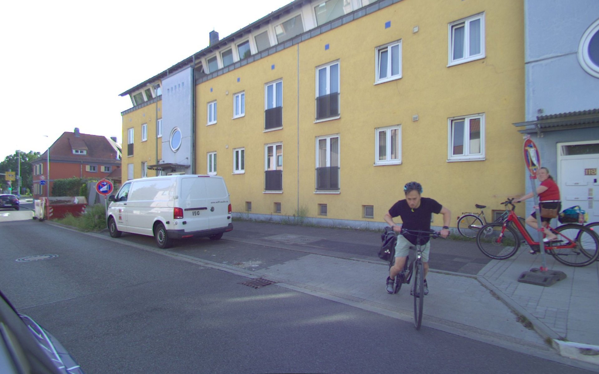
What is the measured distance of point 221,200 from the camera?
876 centimetres

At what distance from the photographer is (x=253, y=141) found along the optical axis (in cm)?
1499

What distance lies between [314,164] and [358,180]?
6.94 feet

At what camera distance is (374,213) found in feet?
35.9

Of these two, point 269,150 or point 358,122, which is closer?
point 358,122

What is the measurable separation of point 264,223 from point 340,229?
3.98 m

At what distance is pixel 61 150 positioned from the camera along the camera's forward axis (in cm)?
4484

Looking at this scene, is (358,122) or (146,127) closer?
(358,122)

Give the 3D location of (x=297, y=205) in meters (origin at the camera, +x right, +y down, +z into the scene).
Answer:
(0.13, 0.80, 13.00)

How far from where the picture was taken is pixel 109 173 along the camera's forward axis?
48.1m

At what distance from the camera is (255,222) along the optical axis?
1400 centimetres

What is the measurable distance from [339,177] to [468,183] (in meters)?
4.40

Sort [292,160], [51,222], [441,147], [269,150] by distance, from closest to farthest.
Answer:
[441,147], [292,160], [269,150], [51,222]

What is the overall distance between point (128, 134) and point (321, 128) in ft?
64.1

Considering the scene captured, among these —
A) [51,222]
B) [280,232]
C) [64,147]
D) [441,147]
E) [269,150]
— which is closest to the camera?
[441,147]

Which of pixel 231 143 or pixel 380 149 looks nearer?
pixel 380 149

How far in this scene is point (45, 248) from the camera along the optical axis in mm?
8465

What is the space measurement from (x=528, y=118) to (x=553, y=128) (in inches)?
30.3

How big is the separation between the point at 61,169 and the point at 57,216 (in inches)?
1295

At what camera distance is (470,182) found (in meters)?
8.86

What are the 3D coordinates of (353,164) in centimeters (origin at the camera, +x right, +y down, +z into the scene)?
(213, -77, 1135)

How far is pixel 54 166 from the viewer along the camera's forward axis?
42947mm

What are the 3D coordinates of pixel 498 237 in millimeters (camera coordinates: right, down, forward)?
(3980, 973, 6093)
